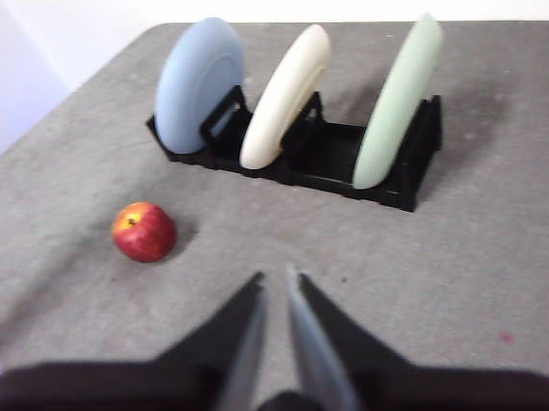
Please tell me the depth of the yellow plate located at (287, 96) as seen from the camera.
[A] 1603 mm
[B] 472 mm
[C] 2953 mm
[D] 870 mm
[B]

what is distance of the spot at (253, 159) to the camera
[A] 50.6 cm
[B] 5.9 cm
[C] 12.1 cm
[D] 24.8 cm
[A]

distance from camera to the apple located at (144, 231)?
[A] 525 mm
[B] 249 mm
[A]

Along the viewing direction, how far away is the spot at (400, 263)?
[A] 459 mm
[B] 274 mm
[A]

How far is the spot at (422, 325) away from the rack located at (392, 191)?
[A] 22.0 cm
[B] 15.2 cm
[B]

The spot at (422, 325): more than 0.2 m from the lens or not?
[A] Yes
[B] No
[A]

